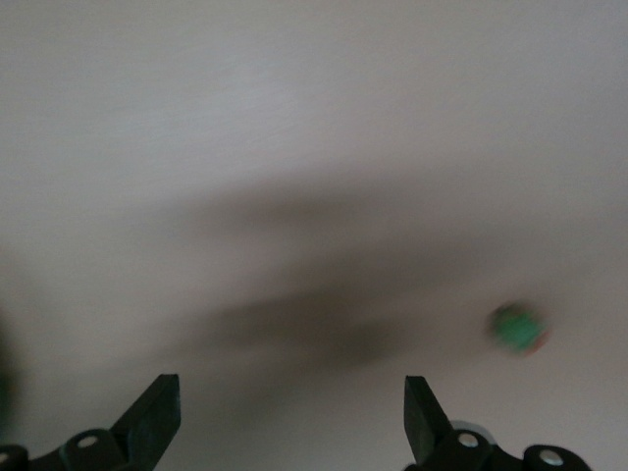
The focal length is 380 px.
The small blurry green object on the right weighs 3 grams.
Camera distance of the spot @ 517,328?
252 mm
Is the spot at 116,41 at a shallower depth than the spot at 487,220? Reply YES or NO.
YES
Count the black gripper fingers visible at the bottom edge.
There are two black gripper fingers.
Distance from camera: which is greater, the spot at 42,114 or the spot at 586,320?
The spot at 586,320
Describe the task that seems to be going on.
The gripper seems to be open above a pale surface near a small object, but the exact task isn't clear.
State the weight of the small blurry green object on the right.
3 grams
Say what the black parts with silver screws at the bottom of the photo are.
They are the fingers of a gripper.
